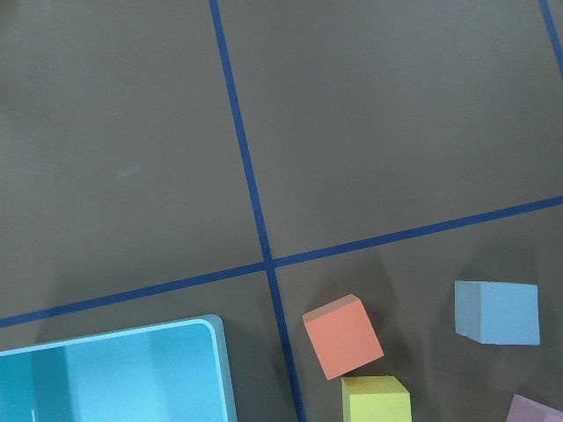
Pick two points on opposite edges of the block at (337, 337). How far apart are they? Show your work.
Actual size ~ 6.2 cm
Opposite edges: (314, 348), (371, 323)
Apparent size = sqrt((371 - 314)**2 + (348 - 323)**2) = 62 px
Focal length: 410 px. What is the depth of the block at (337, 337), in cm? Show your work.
Depth = focal length * actual size / apparent size = 410 * 6.2 / 62 = 41.0 cm
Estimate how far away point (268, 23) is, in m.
0.503
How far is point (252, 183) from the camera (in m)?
0.484
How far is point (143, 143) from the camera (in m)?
0.489
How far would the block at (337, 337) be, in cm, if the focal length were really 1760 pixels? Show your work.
Depth = focal length * actual size / apparent size = 1760 * 6.2 / 62 = 176.0 cm
